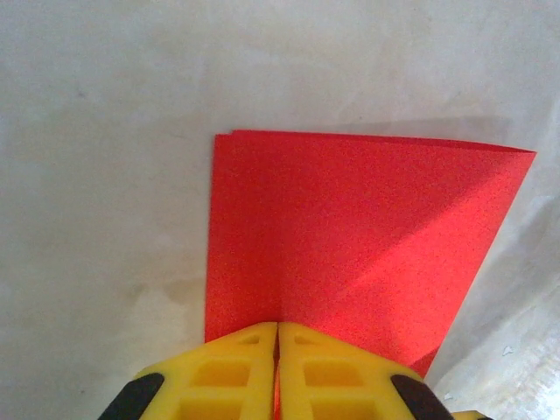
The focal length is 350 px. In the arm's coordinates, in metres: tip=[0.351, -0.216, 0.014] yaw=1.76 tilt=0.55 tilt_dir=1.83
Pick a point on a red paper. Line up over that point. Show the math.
Red paper: pixel (354, 238)
Spot straight below the gripper: (276, 337)
Error right in the picture ~ 0.023 m
Error up in the picture ~ 0.025 m
Picture right, in the arm's axes = (cos(yaw), sin(yaw)) = (cos(1.76), sin(1.76)) = (-0.188, 0.982)
Picture up, in the arm's axes = (-sin(yaw), cos(yaw)) = (-0.982, -0.188)
Move = error right * picture right + error up * picture up = 0.023 * (-0.188, 0.982) + 0.025 * (-0.982, -0.188) = (-0.029, 0.018) m
Goal = tip + move = (0.351, -0.216) + (-0.029, 0.018) = (0.322, -0.198) m
Distance to move = sqrt((-0.029)**2 + 0.018**2) = 0.034 m
Lined up before moving (within 0.02 m)? 0.034 >= 0.02, so no
